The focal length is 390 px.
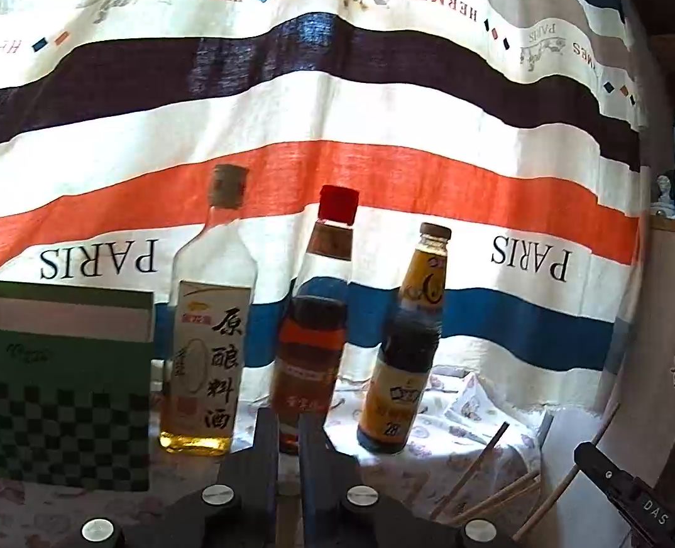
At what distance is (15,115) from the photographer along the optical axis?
0.210 metres

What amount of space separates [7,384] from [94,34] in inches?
10.16

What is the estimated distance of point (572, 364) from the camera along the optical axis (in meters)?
0.400

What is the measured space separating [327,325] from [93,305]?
221mm

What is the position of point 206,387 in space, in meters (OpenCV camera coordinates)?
(-0.108, 0.094, 0.298)

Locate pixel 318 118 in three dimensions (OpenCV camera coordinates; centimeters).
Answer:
(-1.3, -14.2, 33.2)

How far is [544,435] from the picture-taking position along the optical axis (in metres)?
0.484

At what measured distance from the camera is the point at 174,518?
0.061m

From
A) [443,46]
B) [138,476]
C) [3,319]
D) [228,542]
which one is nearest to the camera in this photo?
[228,542]

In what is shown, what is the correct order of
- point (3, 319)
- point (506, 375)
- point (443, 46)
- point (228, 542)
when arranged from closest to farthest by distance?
point (228, 542) < point (3, 319) < point (443, 46) < point (506, 375)

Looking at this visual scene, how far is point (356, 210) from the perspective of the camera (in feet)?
1.141

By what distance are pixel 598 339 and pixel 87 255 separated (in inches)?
23.49

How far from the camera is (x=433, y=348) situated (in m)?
0.379

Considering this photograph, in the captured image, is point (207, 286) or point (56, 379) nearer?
point (56, 379)

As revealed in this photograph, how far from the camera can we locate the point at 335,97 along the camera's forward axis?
348 mm

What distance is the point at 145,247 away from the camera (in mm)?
345

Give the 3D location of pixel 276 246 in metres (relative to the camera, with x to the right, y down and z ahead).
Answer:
(-0.053, -0.024, 0.333)

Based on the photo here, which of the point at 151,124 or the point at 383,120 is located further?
the point at 383,120

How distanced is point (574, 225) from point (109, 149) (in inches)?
17.76

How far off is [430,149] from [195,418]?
33.5cm

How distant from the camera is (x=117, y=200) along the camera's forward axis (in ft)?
0.999

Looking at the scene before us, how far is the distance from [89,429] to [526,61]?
0.599m

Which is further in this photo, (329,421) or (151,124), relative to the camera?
(329,421)
